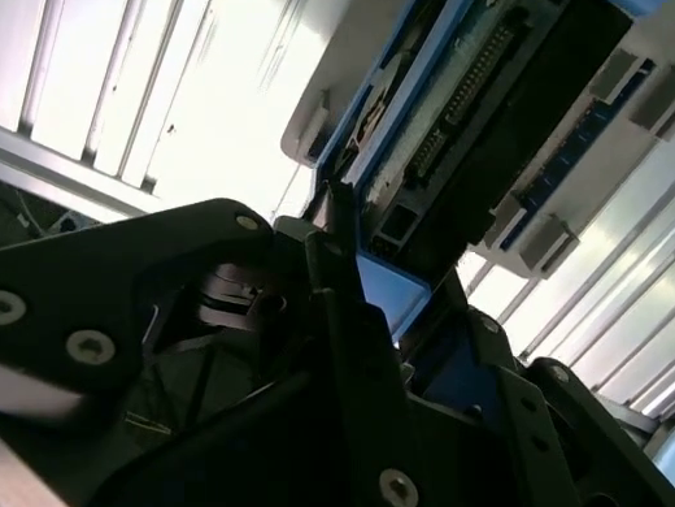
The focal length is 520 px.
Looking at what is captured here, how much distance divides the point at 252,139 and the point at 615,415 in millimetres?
398

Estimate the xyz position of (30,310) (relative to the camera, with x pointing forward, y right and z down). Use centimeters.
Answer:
(6.6, -3.9, 0.7)

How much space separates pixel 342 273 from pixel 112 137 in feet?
0.914

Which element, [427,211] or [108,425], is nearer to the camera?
[108,425]

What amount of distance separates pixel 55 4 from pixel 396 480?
33.1 cm

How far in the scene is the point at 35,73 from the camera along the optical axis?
31.3 cm

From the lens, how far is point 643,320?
0.406 m

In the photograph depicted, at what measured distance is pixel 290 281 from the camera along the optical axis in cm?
10.9

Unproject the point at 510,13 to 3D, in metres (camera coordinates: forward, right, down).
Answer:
(0.102, 0.034, -0.047)

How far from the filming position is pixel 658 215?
14.22 inches

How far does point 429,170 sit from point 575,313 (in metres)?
0.339

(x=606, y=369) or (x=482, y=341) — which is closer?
(x=482, y=341)

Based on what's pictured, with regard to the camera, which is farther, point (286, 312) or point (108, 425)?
point (286, 312)

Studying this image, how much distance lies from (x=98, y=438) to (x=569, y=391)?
92 mm

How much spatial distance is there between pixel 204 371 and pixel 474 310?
1.340 metres

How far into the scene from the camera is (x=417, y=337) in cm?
13.4

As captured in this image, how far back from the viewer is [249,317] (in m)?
0.109

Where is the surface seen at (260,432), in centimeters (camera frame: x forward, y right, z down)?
(7.2, -1.1, 2.5)

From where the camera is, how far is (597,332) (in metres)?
0.411

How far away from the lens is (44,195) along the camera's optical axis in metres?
0.349

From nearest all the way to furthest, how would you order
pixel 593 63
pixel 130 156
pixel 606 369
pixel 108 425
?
pixel 108 425, pixel 593 63, pixel 130 156, pixel 606 369

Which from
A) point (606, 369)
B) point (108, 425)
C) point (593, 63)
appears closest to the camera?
point (108, 425)

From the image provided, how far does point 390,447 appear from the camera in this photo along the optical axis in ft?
0.223
